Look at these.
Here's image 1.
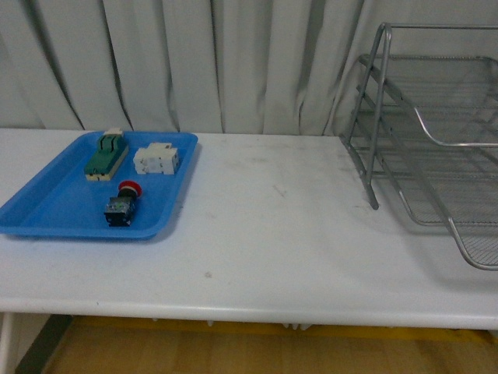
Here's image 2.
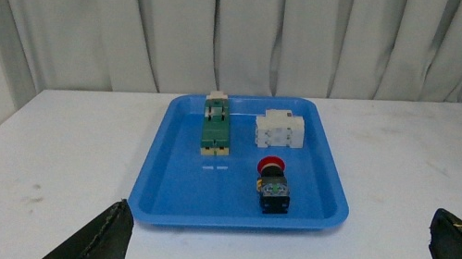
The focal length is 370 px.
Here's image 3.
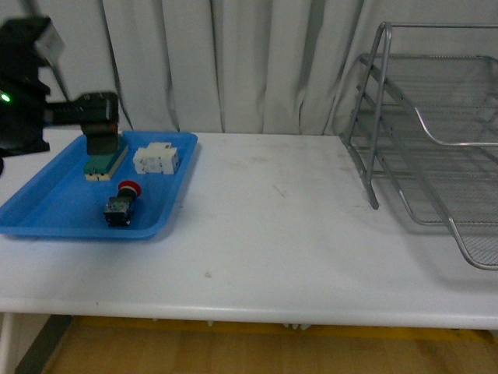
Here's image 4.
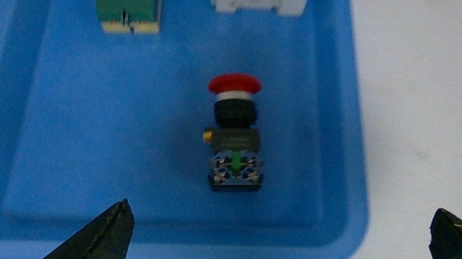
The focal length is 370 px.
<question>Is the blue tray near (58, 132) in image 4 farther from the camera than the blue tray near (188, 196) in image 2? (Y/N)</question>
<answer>N</answer>
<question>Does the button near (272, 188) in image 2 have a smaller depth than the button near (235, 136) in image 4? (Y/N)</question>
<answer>N</answer>
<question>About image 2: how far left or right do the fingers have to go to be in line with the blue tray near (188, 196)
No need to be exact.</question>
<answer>80 mm left</answer>
